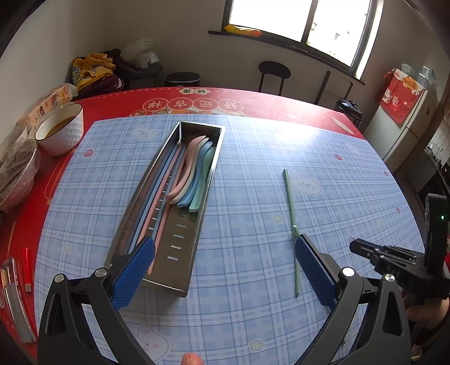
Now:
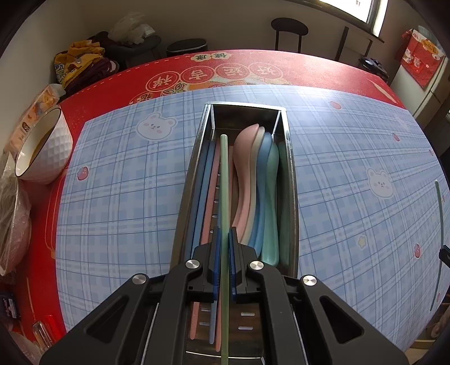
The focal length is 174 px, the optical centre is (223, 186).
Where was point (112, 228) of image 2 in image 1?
[102, 185]
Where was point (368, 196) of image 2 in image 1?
[289, 189]
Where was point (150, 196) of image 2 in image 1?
[132, 170]
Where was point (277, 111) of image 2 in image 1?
[219, 129]
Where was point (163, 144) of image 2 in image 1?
[147, 143]
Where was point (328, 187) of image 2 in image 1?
[250, 179]
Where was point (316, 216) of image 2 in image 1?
[236, 194]
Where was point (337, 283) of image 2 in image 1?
[250, 242]
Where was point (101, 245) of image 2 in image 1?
[92, 195]
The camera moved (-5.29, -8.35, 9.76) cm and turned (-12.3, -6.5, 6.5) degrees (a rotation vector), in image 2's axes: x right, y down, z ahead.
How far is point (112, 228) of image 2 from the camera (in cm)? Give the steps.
Match in image 1: (102, 185)
Lens distortion: too large to triangulate
Estimated depth ~ 16.7 cm
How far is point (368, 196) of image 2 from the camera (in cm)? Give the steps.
Match in image 1: (289, 189)
Lens distortion: too large to triangulate
Estimated depth ~ 17.5 cm
